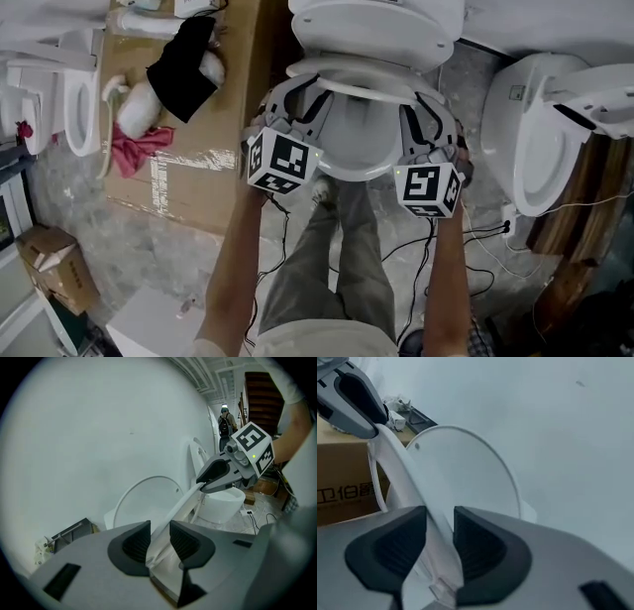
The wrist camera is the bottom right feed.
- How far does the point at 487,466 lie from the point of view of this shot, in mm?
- The depth is 229mm.
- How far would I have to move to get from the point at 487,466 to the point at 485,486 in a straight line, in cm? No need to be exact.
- They're about 3cm apart.
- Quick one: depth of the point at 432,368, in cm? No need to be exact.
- About 47cm.
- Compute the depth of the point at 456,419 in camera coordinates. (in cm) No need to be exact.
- Roughly 49cm.
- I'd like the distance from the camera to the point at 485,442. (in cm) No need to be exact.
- About 22cm.
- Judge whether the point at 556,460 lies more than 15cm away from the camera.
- Yes.
